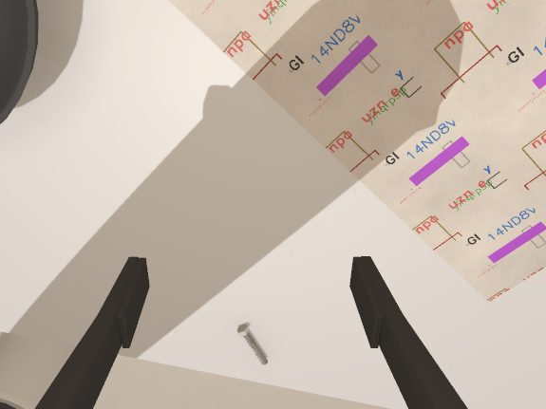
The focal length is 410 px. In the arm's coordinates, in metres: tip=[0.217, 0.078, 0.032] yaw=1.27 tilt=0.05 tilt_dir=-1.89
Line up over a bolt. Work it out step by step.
Bolt: pixel (252, 343)
Going straight down, the gripper lands at: (257, 166)
Gap right in the image ≈ -0.003 m
Gap up in the image ≈ -0.136 m
Image right, in the arm's axes = (cos(yaw), sin(yaw)) = (cos(1.27), sin(1.27)) = (0.296, 0.955)
Image up, in the arm's axes = (-sin(yaw), cos(yaw)) = (-0.955, 0.296)
Move = gap right × image right + gap up × image up = -0.003 × (0.296, 0.955) + (-0.136) × (-0.955, 0.296) = (0.129, -0.043) m
Goal = tip + move = (0.217, 0.078) + (0.129, -0.043) = (0.346, 0.035) m
Distance to move = √(0.129² + (-0.043)²) = 0.136 m
Already lined up (within 0.02 m)? 0.136 ≥ 0.02, so no
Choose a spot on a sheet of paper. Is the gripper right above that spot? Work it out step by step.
Sheet of paper: pixel (400, 81)
Going straight down, the gripper lands at: (257, 166)
Gap right in the image ≈ 0.076 m
Gap up in the image ≈ 0.050 m
Image right, in the arm's axes = (cos(yaw), sin(yaw)) = (cos(1.27), sin(1.27)) = (0.296, 0.955)
Image up, in the arm's axes = (-sin(yaw), cos(yaw)) = (-0.955, 0.296)
Move = gap right × image right + gap up × image up = 0.076 × (0.296, 0.955) + 0.050 × (-0.955, 0.296) = (-0.025, 0.087) m
Goal = tip + move = (0.217, 0.078) + (-0.025, 0.087) = (0.192, 0.165) m
Distance to move = √((-0.025)² + 0.087²) = 0.091 m
Lined up (within 0.02 m)? 0.091 ≥ 0.02, so no
